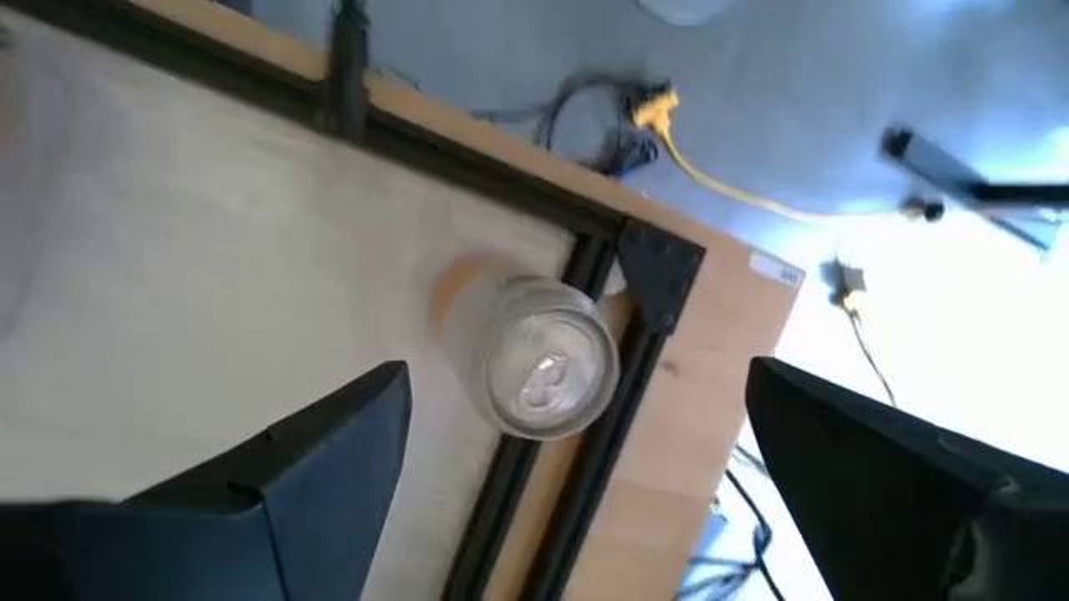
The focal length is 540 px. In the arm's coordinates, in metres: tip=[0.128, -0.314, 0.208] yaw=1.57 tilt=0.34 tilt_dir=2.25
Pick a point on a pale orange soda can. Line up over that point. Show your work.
Pale orange soda can: pixel (538, 354)
Going straight down, the gripper lands at: (492, 310)
Offset right in the picture ≈ 0.016 m
Offset up in the picture ≈ -0.016 m
Picture right, in the arm's axes = (cos(yaw), sin(yaw)) = (cos(1.57), sin(1.57)) = (0.001, 1.000)
Picture up, in the arm's axes = (-sin(yaw), cos(yaw)) = (-1.000, 0.001)
Move = offset right × picture right + offset up × picture up = 0.016 × (0.001, 1.000) + (-0.016) × (-1.000, 0.001) = (0.016, 0.016) m
New position = tip + move = (0.128, -0.314) + (0.016, 0.016) = (0.144, -0.298) m
Distance to move = √(0.016² + 0.016²) = 0.023 m
Lined up to begin with (within 0.02 m)? 0.023 ≥ 0.02, so no
